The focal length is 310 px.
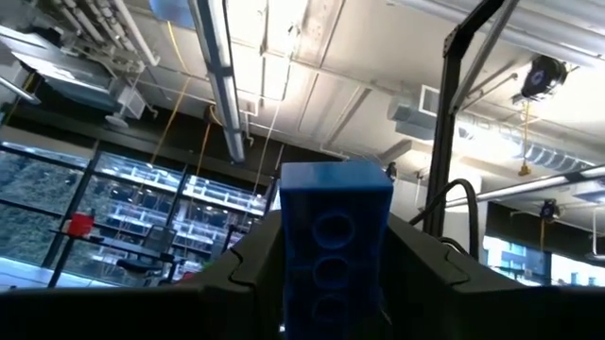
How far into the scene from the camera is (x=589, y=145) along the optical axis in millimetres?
3078

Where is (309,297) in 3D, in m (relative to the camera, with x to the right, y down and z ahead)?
(0.002, 0.039, 0.095)

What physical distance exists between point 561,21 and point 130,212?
5186mm

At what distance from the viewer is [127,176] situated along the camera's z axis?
4.719 metres

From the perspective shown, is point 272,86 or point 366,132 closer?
point 272,86

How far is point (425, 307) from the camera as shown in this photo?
6.8cm

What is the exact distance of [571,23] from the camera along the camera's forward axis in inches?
67.28

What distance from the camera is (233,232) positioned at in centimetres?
464.3

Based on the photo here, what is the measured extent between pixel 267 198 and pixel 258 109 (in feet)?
4.759

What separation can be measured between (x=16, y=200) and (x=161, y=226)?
213.8 cm

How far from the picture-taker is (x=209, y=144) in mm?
4906

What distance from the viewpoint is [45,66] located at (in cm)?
377.6

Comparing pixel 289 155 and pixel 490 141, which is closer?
pixel 490 141

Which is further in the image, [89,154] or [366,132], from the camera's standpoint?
[89,154]

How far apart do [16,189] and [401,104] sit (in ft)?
18.096

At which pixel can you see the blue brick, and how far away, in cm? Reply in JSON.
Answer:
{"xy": [333, 247], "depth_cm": 8.9}

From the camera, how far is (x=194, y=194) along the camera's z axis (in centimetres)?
474.9

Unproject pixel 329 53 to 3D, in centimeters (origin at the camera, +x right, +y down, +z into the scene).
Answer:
(23.6, -113.1, 288.6)
